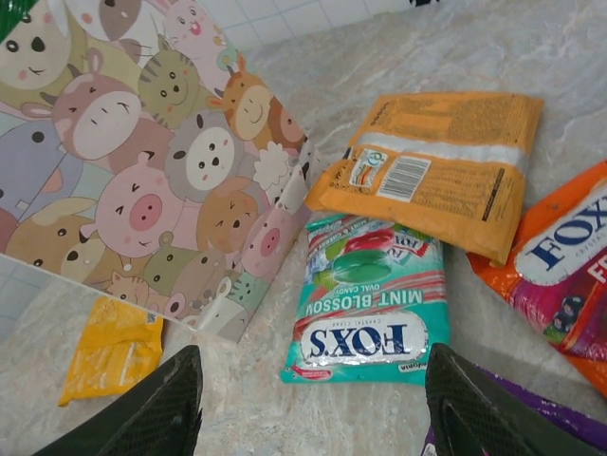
If the frame were rotated by one half-turn, where would the purple packet at (576, 423) sit relative to the teal packet at (372, 311), left or right?

Left.

When pixel columns are numbered from the right, which object has the smaller column index, the teal packet at (372, 311) or the purple packet at (576, 423)?

The purple packet.

If depth keying removed only the more distant of the yellow-orange packet at (434, 163) and the purple packet at (576, 423), would the purple packet at (576, 423) disappear from the picture?

No.

If a divider were set up midway between the red-yellow packet at (553, 277) and the yellow-orange packet at (434, 163), which compartment would the red-yellow packet at (553, 277) end up in, from the camera's view: left or right?

Right.

The red-yellow packet at (553, 277) would end up on which side, right or left, if the picture were turned through 180°?

Left.

